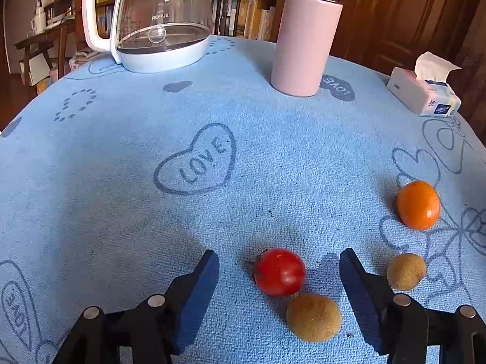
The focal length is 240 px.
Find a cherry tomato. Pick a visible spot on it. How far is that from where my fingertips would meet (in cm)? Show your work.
Where the fingertips would meet: pixel (278, 253), depth ≈ 13.1 cm
Cherry tomato: pixel (280, 272), depth ≈ 11.4 cm
Ahead = object depth - fingertip depth = 11.4 - 13.1 = -1.7 cm
Right of the fingertips ≈ 0.1 cm
Down from the fingertips ≈ 0.5 cm
Distance = √(ahead² + right² + down²) = √((-1.7)² + 0.1² + 0.5²) = 1.8 cm
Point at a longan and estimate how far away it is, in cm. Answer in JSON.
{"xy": [313, 318], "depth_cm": 10.1}
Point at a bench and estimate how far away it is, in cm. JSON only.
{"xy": [126, 176], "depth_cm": 15.3}
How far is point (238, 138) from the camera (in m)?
0.201
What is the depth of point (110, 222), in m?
0.129
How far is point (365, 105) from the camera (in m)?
0.296
